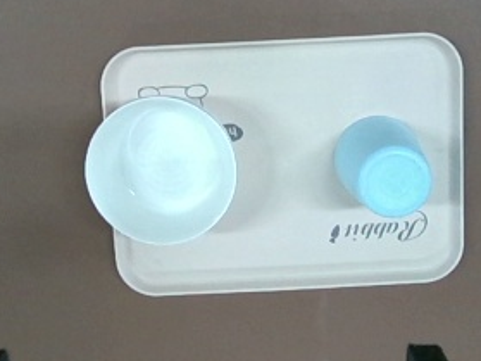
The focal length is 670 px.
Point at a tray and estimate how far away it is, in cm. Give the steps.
Position in the image: (285, 97)
Endpoints: (279, 40), (292, 288)
Size in pixels = √((292 − 279)² + (288 − 40)²) = 248 px
True size ≈ 22.0 cm
Depth = focal length × true size ÷ size in pixels = 670 × 22.0 ÷ 248 = 59.4 cm
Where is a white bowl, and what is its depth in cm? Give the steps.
Position in the image: (162, 163)
Endpoints: (85, 171), (235, 171)
Size in pixels = 235 − 85 = 150 px
True size ≈ 11.9 cm
Depth = focal length × true size ÷ size in pixels = 670 × 11.9 ÷ 150 = 53.2 cm
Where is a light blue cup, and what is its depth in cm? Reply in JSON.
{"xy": [380, 163], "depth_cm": 47.8}
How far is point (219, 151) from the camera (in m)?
0.547
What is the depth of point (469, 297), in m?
0.599
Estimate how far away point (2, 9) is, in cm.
56.2
